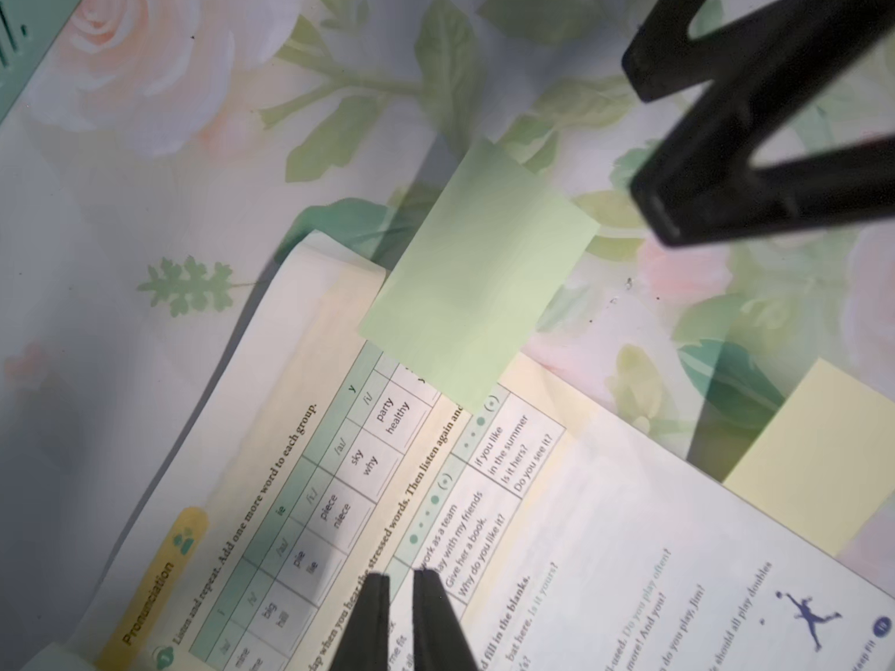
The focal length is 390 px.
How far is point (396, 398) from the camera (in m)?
0.143
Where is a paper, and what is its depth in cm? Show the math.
Location: (501, 242)
Edges: (414, 371), (540, 179)
Apparent size = sqrt((540 - 414)**2 + (371 - 179)**2) = 230 px
Actual size ~ 8.7 cm
Depth = focal length * actual size / apparent size = 390 * 8.7 / 230 = 14.8 cm
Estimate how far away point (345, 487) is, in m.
0.142
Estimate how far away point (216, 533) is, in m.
0.140
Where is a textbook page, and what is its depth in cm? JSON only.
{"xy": [613, 569], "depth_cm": 14.3}
